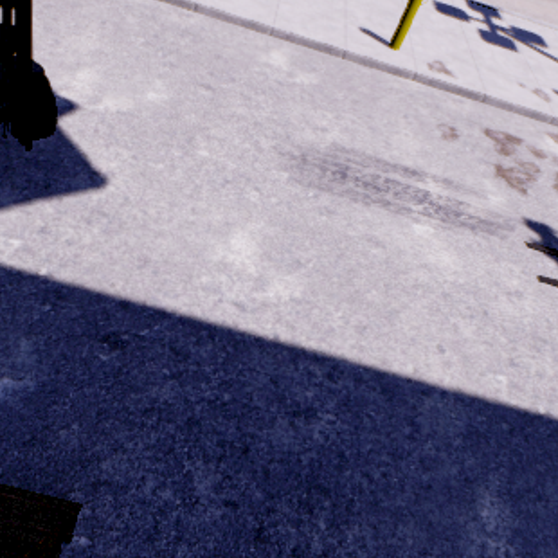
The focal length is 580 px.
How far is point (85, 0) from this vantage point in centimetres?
883

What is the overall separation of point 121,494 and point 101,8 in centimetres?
771

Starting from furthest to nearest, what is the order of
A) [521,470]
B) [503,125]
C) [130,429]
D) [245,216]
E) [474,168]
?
1. [503,125]
2. [474,168]
3. [245,216]
4. [521,470]
5. [130,429]

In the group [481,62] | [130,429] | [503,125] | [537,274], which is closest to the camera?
[130,429]

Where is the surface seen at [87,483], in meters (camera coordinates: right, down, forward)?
(-1.29, 1.38, 3.65)

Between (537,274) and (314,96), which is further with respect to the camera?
(314,96)

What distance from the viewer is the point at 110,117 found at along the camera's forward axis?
6.80 meters

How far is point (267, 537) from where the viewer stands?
380 cm

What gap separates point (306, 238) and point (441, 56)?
255 inches

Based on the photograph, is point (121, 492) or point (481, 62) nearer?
point (121, 492)

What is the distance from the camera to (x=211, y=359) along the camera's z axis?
4733 mm

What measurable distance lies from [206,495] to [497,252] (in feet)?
16.1

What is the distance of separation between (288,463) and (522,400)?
2542mm

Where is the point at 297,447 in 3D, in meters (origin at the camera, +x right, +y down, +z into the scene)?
(0.13, 1.32, 4.39)

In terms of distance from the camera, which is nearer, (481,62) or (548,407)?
(548,407)

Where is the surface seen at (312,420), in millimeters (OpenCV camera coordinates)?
(249, 1158, 4617)

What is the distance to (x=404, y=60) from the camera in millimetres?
10438

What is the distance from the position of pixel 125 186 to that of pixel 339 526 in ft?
12.9

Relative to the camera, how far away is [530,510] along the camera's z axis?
4679 millimetres

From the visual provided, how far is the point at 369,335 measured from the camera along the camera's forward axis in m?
5.54

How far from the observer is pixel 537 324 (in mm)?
6469

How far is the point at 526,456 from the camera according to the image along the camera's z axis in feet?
16.7

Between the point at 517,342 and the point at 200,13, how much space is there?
7176 mm
